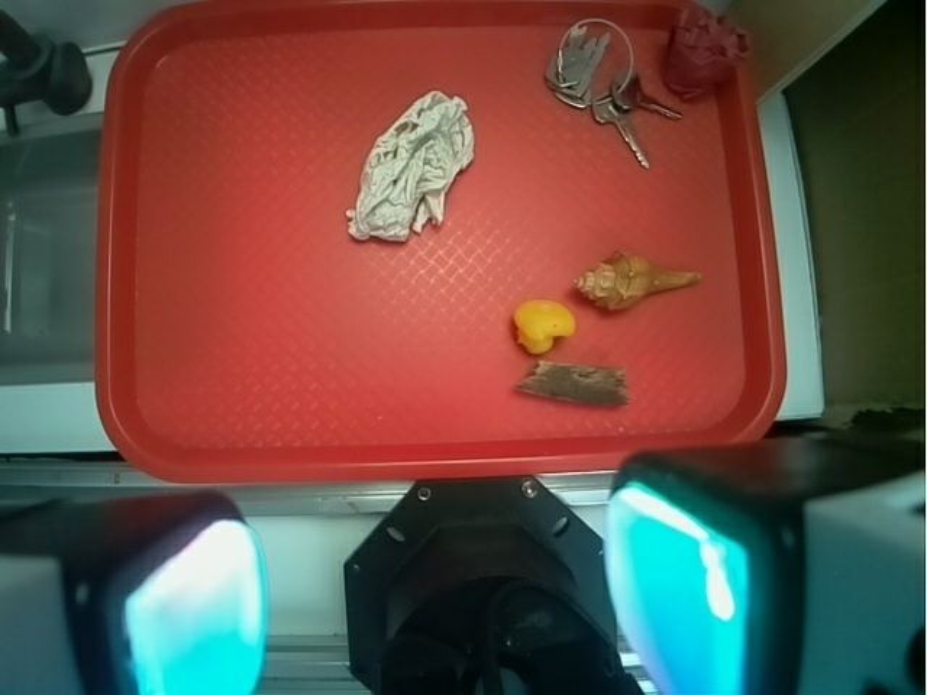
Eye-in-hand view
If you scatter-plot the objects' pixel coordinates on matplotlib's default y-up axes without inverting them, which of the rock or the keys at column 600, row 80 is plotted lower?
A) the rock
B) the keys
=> B)
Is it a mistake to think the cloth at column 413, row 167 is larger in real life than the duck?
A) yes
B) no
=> B)
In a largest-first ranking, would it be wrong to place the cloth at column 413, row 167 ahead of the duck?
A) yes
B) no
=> B)
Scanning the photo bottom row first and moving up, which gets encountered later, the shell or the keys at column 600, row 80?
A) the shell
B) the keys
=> B)
